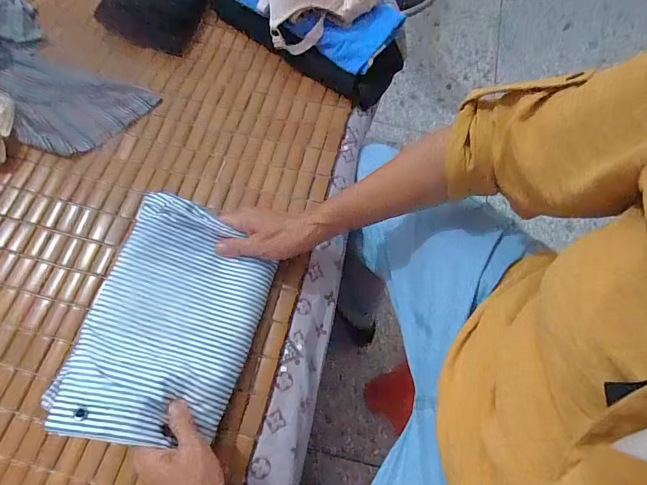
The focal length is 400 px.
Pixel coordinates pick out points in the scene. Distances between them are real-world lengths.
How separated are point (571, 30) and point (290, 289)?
1.56 meters

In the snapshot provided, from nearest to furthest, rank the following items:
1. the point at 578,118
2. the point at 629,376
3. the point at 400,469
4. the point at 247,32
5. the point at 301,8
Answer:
the point at 629,376 < the point at 578,118 < the point at 400,469 < the point at 301,8 < the point at 247,32

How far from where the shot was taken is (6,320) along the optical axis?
1.552 ft

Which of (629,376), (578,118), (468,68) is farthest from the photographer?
(468,68)

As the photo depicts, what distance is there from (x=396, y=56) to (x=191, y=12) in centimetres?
34.7

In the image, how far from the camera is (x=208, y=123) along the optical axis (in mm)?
587

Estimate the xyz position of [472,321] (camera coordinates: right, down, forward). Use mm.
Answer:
(144, 76, 382)

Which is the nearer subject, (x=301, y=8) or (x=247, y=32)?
(x=301, y=8)

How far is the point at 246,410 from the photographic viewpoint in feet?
1.40

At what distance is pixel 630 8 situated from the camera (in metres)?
1.49

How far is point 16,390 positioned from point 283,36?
1.858ft

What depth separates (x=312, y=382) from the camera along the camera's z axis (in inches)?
18.19

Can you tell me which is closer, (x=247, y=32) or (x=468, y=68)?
(x=247, y=32)

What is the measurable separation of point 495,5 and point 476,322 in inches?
57.15

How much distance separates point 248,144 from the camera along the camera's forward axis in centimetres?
57.4

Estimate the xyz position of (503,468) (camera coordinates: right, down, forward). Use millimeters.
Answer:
(124, 155, 270)

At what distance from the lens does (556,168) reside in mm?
302

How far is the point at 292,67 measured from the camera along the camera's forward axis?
2.084 ft

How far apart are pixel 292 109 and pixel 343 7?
157 millimetres

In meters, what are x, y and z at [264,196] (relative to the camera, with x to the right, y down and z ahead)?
(-0.080, -0.062, 0.538)

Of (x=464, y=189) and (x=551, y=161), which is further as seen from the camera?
(x=464, y=189)

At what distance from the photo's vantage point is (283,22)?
1.884 feet

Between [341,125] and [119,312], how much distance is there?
0.38 meters
